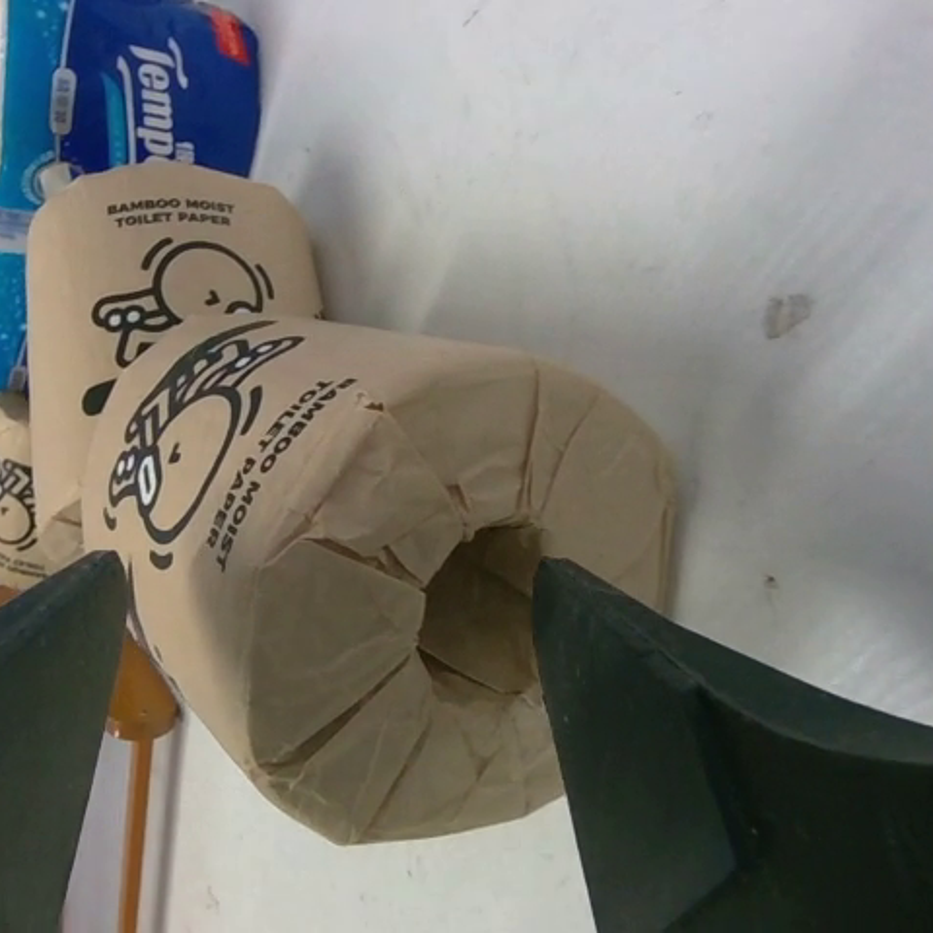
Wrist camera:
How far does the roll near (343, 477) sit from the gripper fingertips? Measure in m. 0.022
